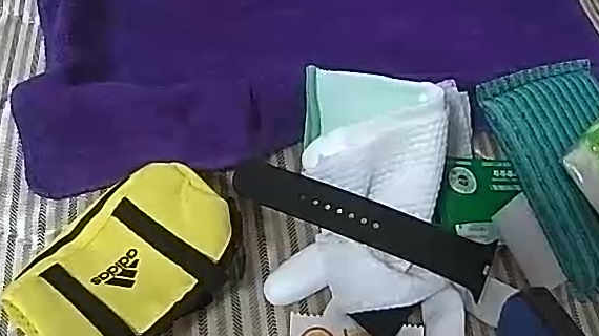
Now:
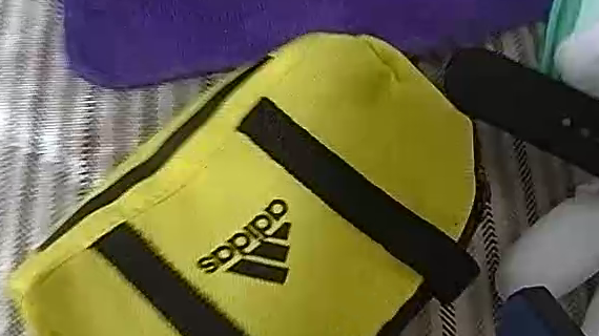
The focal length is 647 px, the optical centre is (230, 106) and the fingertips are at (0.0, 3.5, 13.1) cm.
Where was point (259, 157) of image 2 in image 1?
[122, 228]
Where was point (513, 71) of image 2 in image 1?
[270, 171]
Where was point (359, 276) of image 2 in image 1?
[168, 281]
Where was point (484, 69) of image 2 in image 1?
[254, 171]
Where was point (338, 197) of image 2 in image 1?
[160, 245]
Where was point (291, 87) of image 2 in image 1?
[137, 192]
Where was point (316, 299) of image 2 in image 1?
[147, 293]
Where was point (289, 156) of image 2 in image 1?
[137, 227]
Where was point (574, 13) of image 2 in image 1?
[317, 131]
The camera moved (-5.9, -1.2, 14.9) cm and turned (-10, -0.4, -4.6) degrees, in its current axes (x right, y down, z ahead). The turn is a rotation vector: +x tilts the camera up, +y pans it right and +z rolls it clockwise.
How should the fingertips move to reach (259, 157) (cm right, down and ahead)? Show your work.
Same point in image 1: (122, 228)
Lens distortion: small
Corrected for the turn = (122, 228) rotated by (10, 0.4, 4.6) degrees = (124, 105)
Disparity in x = 124 - 259 = -135 px
Pixels from centre = 124 - 230 = -106 px
Depth = (focal length × move right - pixels from centre × move ahead) / disparity = (647 × (-5.9) - (-106) × 14.9) / (-135) = (-3817.3 - (-1579.4)) / (-135) = -2237.9 / (-135) = 16.6 cm
Right of the camera = (x - centre x) × depth / focal length = (259 - 230) × 16.6 / 647 = 0.7 cm
Down from the camera = (y - centre y) × depth / focal length = (157 - 106) × 16.6 / 647 = 1.3 cm
Offset = (right, down, depth) - fingertips = (0.7, 1.3, 16.6) - (0.0, 3.5, 13.1) = (0.7, -2.2, 3.5) cm
Is that point where the fingertips would close? no
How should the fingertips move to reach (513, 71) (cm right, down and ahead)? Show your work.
Same point in image 1: (270, 171)
Lens distortion: too large to triangulate
Depth ≈ 17.0 cm
Right of the camera ≈ 8.0 cm
Down from the camera ≈ -1.0 cm
Offset = (right, down, depth) - fingertips = (8.0, -1.0, 17.0) - (0.0, 3.5, 13.1) = (8.0, -4.5, 3.9) cm
Is that point where the fingertips would close? no
